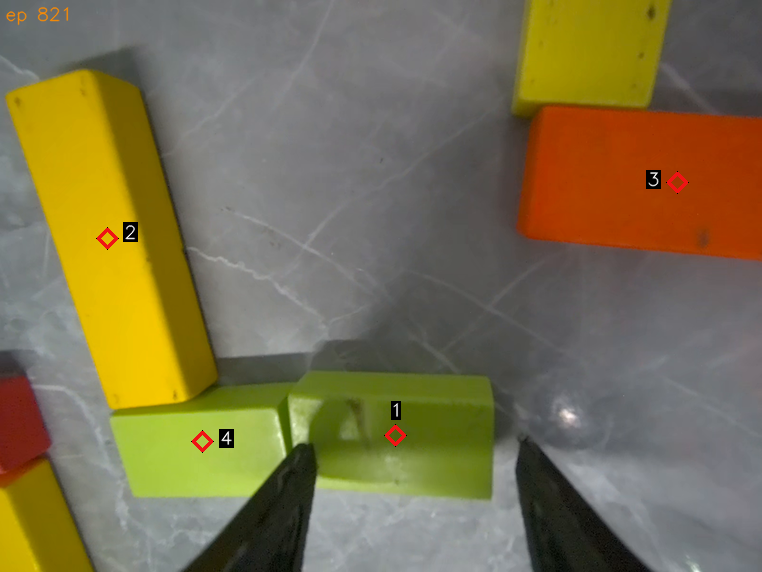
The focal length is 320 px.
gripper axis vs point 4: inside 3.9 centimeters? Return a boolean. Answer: False
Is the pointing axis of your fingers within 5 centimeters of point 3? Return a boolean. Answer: False
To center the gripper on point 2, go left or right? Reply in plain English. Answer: To line up with point 2, the gripper must shift left.
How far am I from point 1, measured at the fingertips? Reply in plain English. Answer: The Euclidean distance from the gripper fingertips to point 1 is 1.2 centimeters.
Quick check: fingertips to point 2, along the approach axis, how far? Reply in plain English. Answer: Counting only the direction the gripper points, point 2 is ahead of the jaw tips by 2.5 centimeters.
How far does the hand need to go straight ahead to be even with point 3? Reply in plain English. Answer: To be level with point 3, the gripper must still advance 1.4 centimeters.
